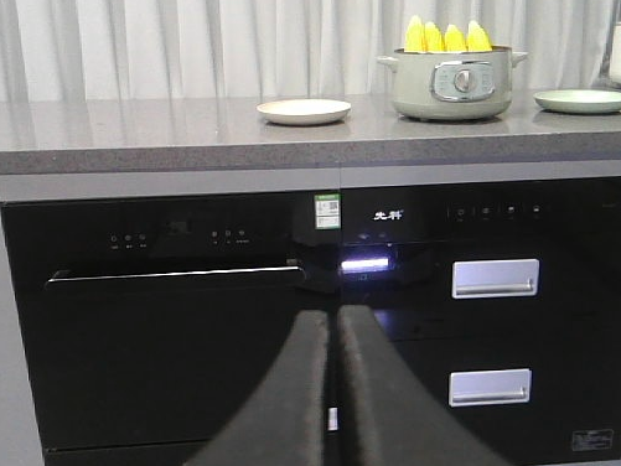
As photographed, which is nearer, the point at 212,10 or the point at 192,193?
the point at 192,193

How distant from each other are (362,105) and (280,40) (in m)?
0.328

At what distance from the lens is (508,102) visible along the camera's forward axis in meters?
1.184

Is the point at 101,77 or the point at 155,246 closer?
the point at 155,246

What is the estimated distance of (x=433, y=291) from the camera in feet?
3.823

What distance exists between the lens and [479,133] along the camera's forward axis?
1.081m

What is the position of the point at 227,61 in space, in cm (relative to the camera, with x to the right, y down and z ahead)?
(-21.8, -45.0, 160.3)

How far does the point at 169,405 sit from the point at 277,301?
0.294 m

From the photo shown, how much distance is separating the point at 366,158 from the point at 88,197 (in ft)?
1.577

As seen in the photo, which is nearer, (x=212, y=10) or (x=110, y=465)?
(x=110, y=465)

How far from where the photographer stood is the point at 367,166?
3.529 ft

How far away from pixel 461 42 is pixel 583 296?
563mm

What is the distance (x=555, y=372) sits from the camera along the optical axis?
1.237 metres

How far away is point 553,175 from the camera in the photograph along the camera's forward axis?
109.4 centimetres

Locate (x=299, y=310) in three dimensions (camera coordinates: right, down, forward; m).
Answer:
(-0.021, 0.144, 1.161)

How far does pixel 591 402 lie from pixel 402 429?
1.366 meters

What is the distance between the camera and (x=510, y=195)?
3.625 feet

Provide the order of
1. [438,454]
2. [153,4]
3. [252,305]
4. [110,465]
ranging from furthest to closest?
1. [153,4]
2. [110,465]
3. [252,305]
4. [438,454]

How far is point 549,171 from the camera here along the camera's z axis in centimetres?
109.0

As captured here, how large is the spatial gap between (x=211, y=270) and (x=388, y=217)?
1.088 feet

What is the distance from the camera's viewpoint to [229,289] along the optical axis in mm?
1139

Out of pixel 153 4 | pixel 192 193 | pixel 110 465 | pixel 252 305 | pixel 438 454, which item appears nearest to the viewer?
pixel 438 454

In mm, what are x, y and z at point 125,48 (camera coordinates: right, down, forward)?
(-480, -480, 1605)
